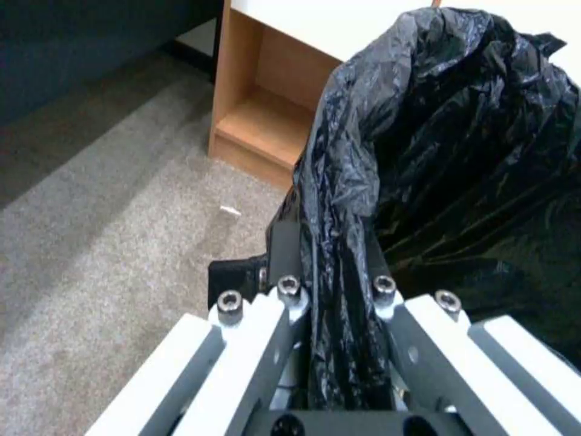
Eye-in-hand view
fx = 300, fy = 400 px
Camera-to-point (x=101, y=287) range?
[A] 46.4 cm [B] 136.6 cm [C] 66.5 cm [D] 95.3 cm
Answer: A
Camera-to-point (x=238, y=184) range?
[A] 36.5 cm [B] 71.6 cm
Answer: B
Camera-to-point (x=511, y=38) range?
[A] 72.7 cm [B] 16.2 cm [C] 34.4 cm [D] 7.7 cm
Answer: B
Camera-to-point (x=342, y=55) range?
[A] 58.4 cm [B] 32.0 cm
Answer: A
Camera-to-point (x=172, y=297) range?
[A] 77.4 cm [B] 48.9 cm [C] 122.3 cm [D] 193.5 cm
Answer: B
